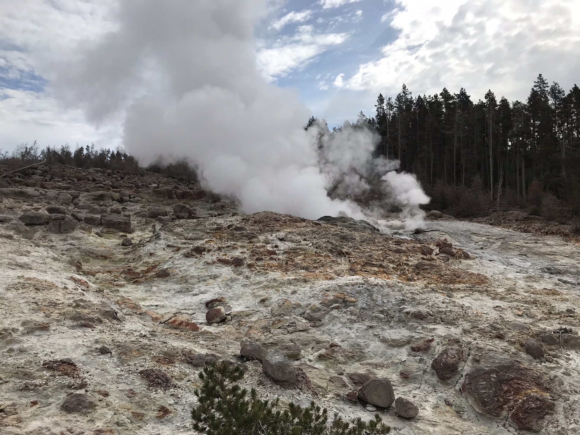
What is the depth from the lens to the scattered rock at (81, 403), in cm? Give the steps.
Edges: (61, 405), (97, 405)
Real size parallel to the image plane ~ 31.1 cm
Apparent size = 97 - 61 = 36 px
Focal length ~ 350 px
Depth = focal length * real size / apparent size = 350 * 31.1 / 36 = 302.4 cm
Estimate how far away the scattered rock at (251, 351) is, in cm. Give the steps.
Edges: (240, 345), (267, 352)
Real size parallel to the image plane ~ 34.7 cm
Apparent size = sqrt((267 - 240)**2 + (352 - 345)**2) = 28 px
Depth = focal length * real size / apparent size = 350 * 34.7 / 28 = 433.8 cm
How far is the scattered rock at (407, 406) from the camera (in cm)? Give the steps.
Edges: (395, 408), (418, 408)
Real size parallel to the image plane ~ 23.5 cm
Apparent size = 418 - 395 = 23 px
Depth = focal length * real size / apparent size = 350 * 23.5 / 23 = 357.6 cm
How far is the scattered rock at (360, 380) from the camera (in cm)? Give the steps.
Edges: (345, 375), (376, 377)
Real size parallel to the image plane ~ 36.7 cm
Apparent size = sqrt((376 - 345)**2 + (377 - 375)**2) = 31 px
Depth = focal length * real size / apparent size = 350 * 36.7 / 31 = 414.4 cm
